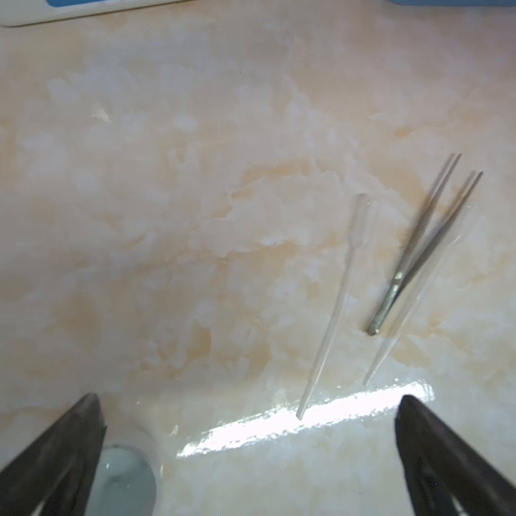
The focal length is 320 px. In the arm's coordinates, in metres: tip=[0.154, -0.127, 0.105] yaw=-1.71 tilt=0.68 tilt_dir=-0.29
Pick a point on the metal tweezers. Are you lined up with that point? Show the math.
Metal tweezers: pixel (397, 287)
Going straight down, the gripper lands at: (222, 356)
Error right in the image ~ 0.116 m
Error up in the image ~ 0.038 m
Image right, in the arm's axes = (cos(yaw), sin(yaw)) = (cos(-1.71), sin(-1.71)) = (-0.139, -0.990)
Image up, in the arm's axes = (-sin(yaw), cos(yaw)) = (0.990, -0.139)
Move = error right * image right + error up * image up = 0.116 * (-0.139, -0.990) + 0.038 * (0.990, -0.139) = (0.021, -0.120) m
New position = tip + move = (0.154, -0.127) + (0.021, -0.120) = (0.175, -0.247) m
Distance to move = sqrt(0.021**2 + (-0.120)**2) = 0.122 m
Lined up (within 0.02 m)? 0.122 >= 0.02, so no
